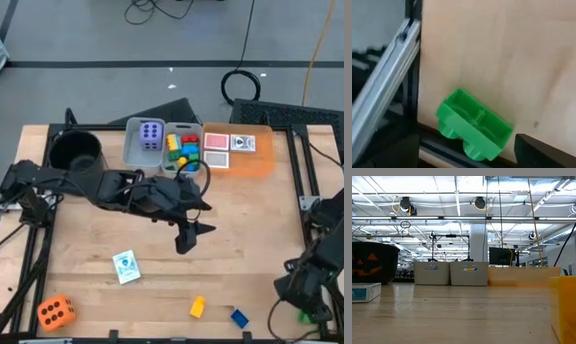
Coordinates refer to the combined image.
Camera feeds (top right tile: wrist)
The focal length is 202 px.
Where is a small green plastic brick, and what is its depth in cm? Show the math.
Pixel: (473, 126)
Opposite edges: (440, 104), (502, 150)
Apparent span = sqrt((502 - 440)^2 + (150 - 104)^2) = 77 px
Actual span ≈ 6.2 cm
Depth = focal length * actual span / apparent span = 202 * 6.2 / 77 = 16.3 cm
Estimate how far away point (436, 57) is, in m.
0.190
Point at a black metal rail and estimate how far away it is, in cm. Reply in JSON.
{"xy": [452, 149], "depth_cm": 20.3}
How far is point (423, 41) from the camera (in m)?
0.190
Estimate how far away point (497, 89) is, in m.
0.172
